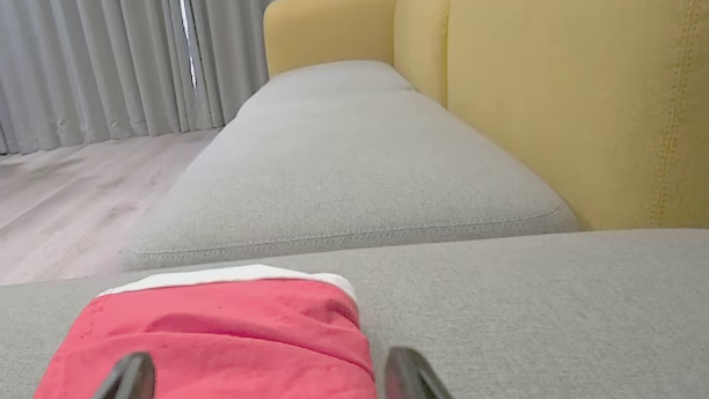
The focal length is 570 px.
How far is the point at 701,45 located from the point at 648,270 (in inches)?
10.83

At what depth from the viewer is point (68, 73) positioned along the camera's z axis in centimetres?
368.4

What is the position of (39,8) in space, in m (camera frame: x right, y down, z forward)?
(-1.946, -1.195, 3.573)

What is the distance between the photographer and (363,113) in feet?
4.069

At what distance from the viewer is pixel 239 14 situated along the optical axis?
3675mm

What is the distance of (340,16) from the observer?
2.829 metres

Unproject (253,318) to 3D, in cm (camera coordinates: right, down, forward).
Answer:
(-4.6, 5.4, 25.6)

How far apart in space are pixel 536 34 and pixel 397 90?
787 mm

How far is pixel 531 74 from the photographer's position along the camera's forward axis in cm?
95.3

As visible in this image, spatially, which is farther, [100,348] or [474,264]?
[474,264]

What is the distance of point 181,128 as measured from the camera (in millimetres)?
3820

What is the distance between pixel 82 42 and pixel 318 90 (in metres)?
2.534

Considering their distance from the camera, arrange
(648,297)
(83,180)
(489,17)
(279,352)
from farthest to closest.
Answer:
1. (83,180)
2. (489,17)
3. (648,297)
4. (279,352)

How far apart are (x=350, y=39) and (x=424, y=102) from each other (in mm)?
1551

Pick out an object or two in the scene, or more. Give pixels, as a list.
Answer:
- white waistband (246, 274)

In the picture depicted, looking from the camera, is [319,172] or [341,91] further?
[341,91]

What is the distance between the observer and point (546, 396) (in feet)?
0.897

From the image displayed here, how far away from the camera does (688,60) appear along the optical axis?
1.970 feet
